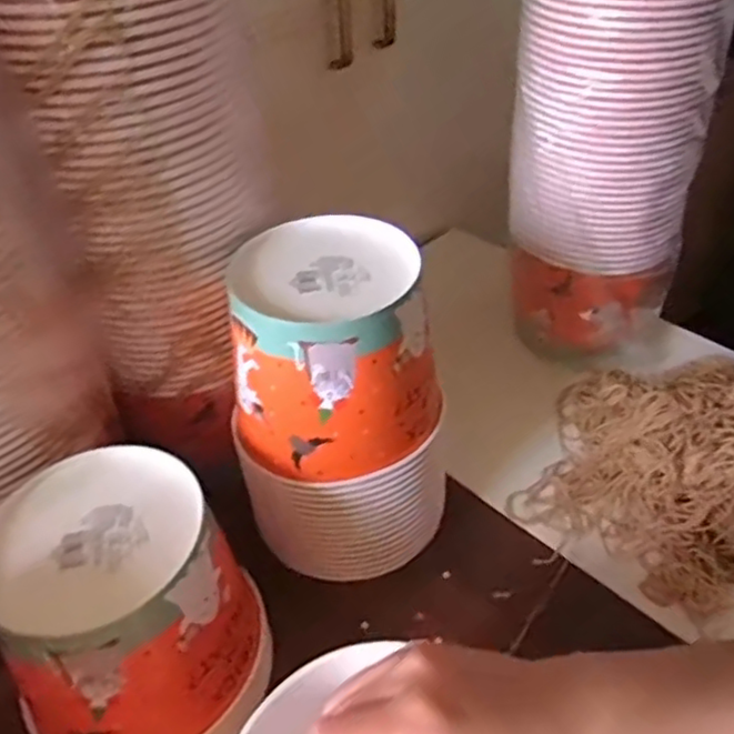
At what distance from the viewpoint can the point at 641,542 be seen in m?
0.61

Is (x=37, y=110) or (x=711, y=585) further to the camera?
(x=711, y=585)

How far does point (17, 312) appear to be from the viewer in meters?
0.42

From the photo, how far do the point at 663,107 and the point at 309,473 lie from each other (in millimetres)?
419

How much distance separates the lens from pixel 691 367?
753mm

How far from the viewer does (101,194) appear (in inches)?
17.68

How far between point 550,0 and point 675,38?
104 mm

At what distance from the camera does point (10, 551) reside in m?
0.43

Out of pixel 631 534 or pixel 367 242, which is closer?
pixel 367 242

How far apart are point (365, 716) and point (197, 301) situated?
0.33 m

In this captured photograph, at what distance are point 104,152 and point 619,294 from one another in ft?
1.60

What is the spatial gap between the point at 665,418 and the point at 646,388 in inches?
2.71

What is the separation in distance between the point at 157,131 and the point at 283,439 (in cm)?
21.7

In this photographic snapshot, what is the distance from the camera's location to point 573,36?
1.795ft

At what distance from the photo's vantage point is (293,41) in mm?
788

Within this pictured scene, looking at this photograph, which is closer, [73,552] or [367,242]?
[73,552]

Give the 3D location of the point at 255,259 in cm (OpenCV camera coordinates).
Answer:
(-7.6, -7.5, 49.2)

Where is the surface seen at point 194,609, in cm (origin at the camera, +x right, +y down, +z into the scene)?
(-9.9, 14.0, 42.8)

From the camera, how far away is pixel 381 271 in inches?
19.21

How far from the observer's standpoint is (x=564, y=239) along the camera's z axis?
0.67 metres

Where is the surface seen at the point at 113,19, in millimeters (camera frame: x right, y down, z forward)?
(-138, -191, 385)

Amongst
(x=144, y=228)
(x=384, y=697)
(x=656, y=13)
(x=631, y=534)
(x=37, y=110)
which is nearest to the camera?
(x=384, y=697)

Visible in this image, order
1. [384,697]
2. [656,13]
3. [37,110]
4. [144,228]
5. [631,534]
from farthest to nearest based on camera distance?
[631,534] > [656,13] > [144,228] > [37,110] > [384,697]
